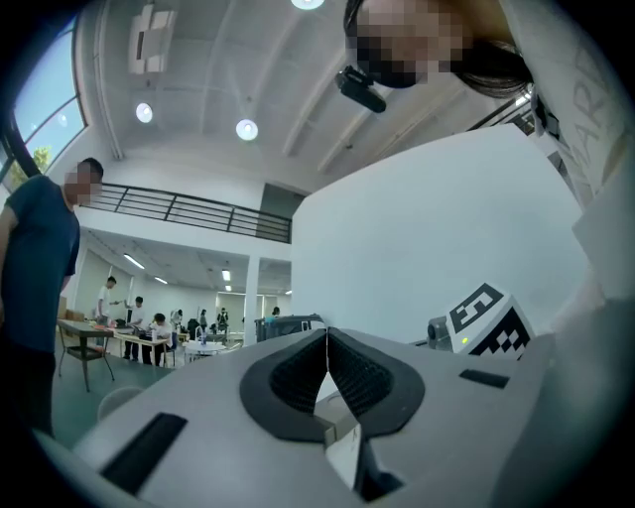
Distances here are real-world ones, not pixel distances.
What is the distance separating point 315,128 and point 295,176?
5.632ft

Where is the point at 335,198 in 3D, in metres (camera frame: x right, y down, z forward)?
(0.232, -0.921, 2.414)

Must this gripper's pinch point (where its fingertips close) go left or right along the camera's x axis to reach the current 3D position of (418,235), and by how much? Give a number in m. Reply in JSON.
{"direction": "right", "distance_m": 0.871}

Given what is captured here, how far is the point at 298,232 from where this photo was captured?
343.8 centimetres

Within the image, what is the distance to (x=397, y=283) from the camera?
4.369 feet

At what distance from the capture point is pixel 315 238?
2.743 m

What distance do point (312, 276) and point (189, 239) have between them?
2669 millimetres

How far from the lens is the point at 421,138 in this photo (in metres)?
4.066

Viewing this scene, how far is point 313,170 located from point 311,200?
2.926m

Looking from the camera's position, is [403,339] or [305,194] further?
[305,194]

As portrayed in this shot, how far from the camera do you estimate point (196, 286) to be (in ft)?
17.014

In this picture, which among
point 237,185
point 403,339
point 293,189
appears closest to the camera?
point 403,339

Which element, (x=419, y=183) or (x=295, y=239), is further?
(x=295, y=239)

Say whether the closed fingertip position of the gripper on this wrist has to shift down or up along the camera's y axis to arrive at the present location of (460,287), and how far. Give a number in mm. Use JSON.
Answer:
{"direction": "down", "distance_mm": 200}

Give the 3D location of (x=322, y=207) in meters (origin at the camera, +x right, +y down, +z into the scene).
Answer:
(0.020, -0.857, 2.712)

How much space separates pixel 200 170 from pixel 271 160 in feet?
7.353

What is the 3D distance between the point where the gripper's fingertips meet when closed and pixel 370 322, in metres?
1.614

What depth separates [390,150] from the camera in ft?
15.060

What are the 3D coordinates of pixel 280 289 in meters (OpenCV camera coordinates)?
(-1.765, 1.499, 6.159)

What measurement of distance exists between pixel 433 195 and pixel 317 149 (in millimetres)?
4907

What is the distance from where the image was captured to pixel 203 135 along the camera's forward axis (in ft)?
10.608

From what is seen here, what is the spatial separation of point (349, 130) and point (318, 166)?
69.90 inches

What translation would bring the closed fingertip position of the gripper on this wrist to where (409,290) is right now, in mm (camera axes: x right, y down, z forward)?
(779, 274, 1116)

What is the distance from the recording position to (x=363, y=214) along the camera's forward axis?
6.049ft

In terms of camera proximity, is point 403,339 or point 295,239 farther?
point 295,239

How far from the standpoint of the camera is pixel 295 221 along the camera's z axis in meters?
3.717

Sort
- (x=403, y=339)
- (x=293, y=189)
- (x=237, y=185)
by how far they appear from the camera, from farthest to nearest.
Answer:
(x=293, y=189)
(x=237, y=185)
(x=403, y=339)
